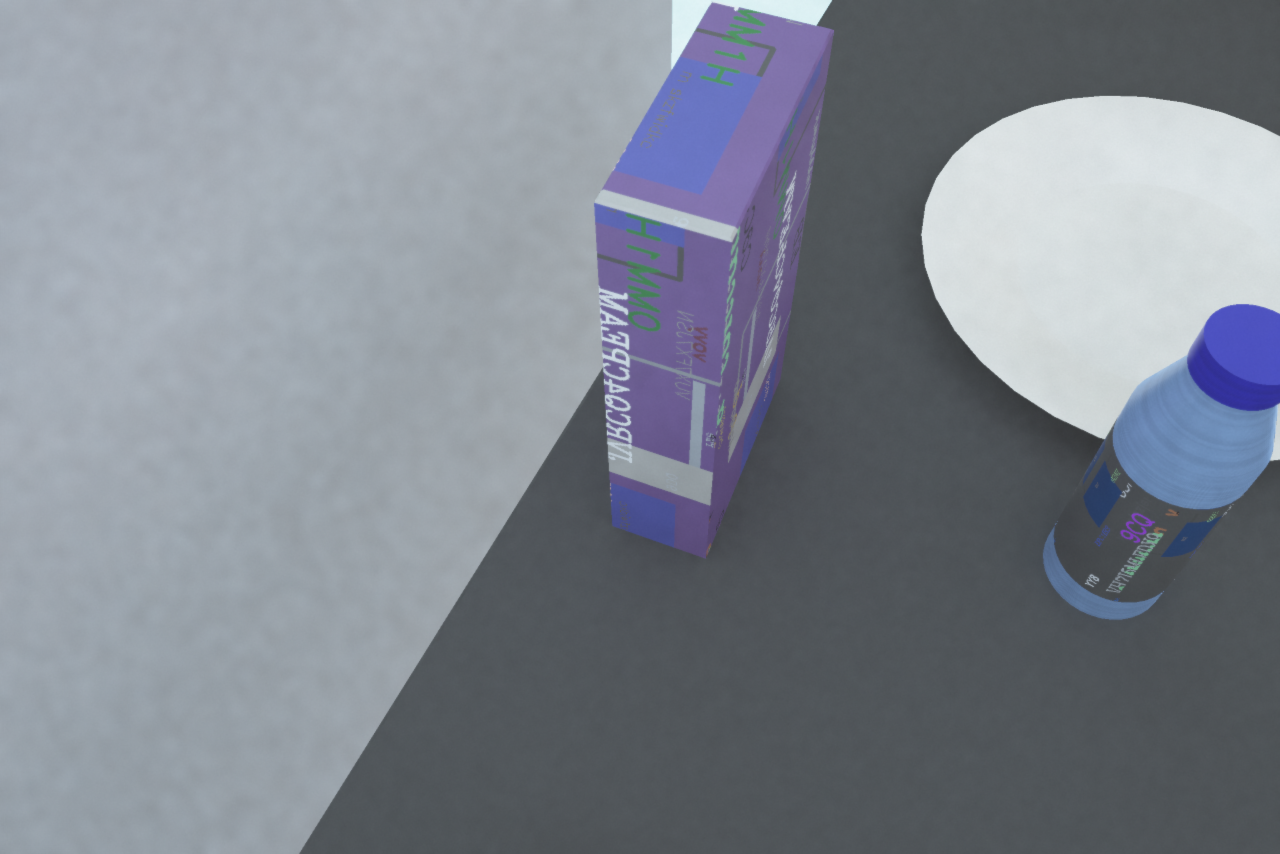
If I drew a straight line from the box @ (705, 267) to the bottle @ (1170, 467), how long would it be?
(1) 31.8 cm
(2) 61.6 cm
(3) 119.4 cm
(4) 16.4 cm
4
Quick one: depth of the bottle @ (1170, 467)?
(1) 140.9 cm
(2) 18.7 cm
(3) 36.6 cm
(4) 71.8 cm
3
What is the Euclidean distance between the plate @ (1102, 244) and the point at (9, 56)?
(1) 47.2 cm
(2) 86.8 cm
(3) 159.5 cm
1
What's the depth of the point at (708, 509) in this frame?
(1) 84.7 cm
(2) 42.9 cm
2
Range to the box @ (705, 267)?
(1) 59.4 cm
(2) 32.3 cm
2
